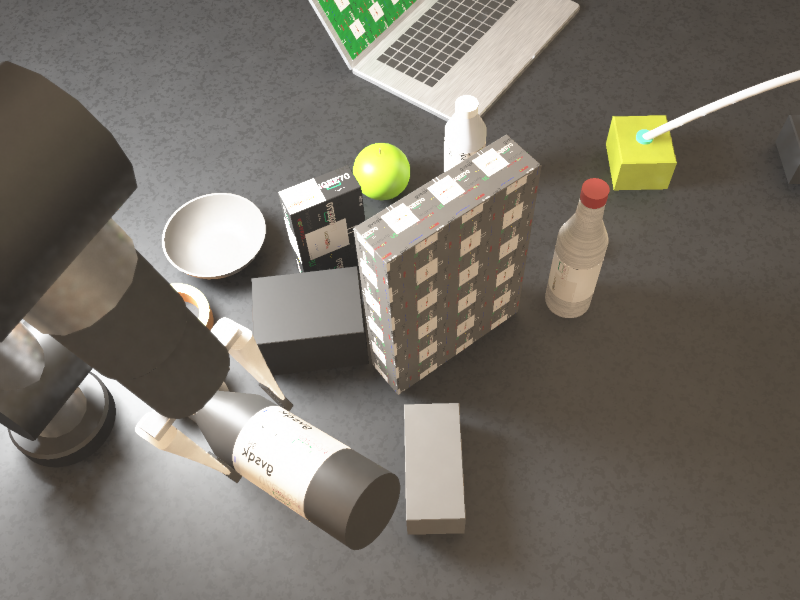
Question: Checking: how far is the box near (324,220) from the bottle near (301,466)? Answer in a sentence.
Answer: distance from the box near (324,220) to the bottle near (301,466) is roughly 49.4 centimetres

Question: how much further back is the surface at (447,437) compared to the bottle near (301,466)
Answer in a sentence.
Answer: The depth of the surface at (447,437) exceeds that of the bottle near (301,466) by 36.7 centimetres.

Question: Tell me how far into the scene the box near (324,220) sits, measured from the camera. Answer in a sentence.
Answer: The picture puts the box near (324,220) at a depth of 103.9 centimetres.

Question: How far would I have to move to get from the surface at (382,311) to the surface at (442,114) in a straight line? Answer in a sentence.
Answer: Between the surface at (382,311) and the surface at (442,114), the distance is 49.4 centimetres.

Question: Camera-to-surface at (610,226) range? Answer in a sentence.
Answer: The distance between the lens and the surface at (610,226) is 118.1 centimetres.

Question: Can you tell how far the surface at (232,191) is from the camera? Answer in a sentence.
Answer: Along the camera's viewing axis, the surface at (232,191) is 123.9 centimetres out.

